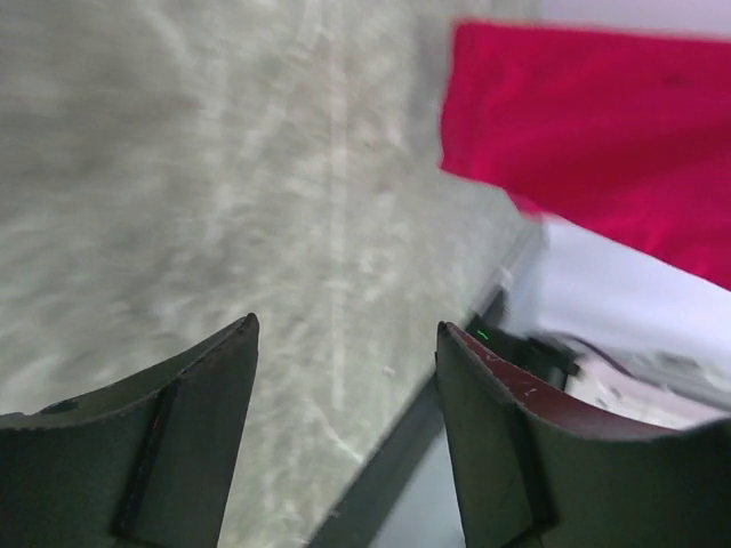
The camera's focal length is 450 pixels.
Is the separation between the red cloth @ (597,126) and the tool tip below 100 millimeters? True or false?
False.

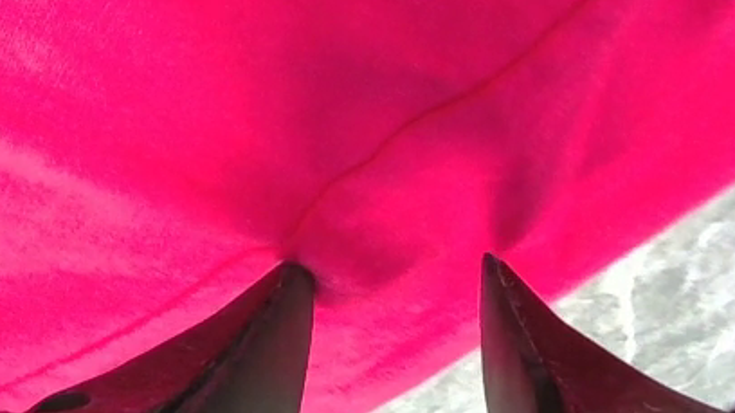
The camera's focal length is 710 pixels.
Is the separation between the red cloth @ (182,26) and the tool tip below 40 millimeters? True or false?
False.

